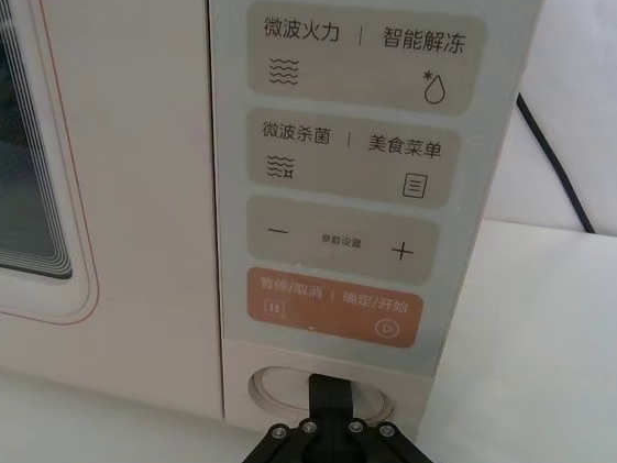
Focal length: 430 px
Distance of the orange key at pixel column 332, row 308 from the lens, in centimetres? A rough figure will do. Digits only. 14
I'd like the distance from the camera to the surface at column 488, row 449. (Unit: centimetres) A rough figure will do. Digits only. 20
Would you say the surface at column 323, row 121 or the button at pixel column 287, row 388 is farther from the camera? button at pixel column 287, row 388
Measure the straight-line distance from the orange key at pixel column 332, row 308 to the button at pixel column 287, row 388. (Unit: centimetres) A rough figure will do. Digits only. 5
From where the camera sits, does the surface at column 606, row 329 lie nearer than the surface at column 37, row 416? nope
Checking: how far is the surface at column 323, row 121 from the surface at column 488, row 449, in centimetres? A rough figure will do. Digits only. 18
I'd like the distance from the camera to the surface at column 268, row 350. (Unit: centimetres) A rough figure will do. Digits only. 16
